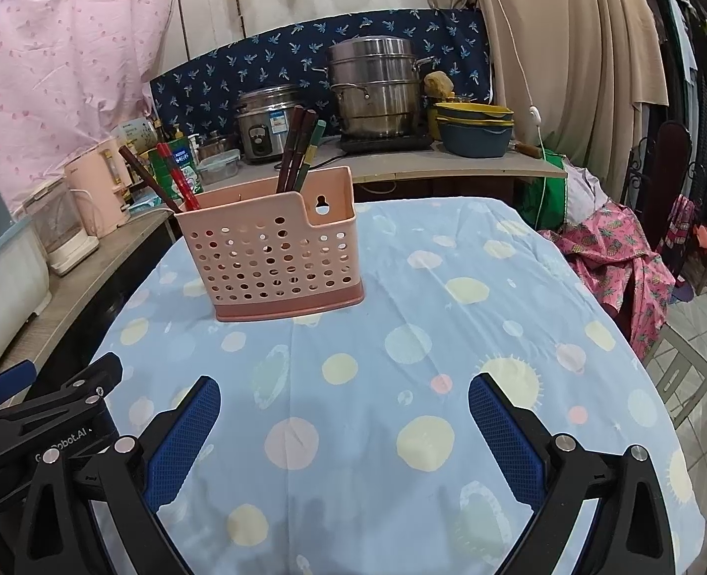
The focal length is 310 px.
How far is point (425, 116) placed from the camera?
94.4 centimetres

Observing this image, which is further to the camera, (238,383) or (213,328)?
(213,328)

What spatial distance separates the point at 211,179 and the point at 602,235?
121.4 centimetres

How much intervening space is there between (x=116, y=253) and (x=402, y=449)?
627 mm

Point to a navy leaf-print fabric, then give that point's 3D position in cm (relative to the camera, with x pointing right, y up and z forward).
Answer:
(223,83), at (-53.1, 85.0, 98.6)

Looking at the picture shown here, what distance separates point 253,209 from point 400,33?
3.703 feet

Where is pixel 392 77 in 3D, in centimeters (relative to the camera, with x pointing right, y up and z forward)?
(11.5, 59.0, 71.5)

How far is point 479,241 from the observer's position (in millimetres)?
442

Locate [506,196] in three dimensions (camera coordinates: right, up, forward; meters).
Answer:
(0.462, 0.273, 0.815)

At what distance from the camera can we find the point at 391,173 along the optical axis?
2.244 ft

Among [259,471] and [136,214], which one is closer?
[259,471]

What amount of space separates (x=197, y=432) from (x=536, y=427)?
0.09 metres

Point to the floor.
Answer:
(704, 337)

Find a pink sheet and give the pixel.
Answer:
(44, 75)

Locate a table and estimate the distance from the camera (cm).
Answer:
(516, 318), 30.3 cm

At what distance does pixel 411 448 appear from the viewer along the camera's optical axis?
211 mm

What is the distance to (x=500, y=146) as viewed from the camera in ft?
2.37

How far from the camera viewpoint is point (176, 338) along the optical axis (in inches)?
13.09

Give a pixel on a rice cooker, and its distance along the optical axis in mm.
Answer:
(267, 122), 852 mm

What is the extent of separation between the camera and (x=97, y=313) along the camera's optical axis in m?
0.53

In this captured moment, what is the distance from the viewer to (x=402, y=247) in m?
0.44

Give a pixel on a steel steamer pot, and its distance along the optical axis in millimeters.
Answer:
(374,86), 723 millimeters

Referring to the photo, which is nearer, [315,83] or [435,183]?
[435,183]
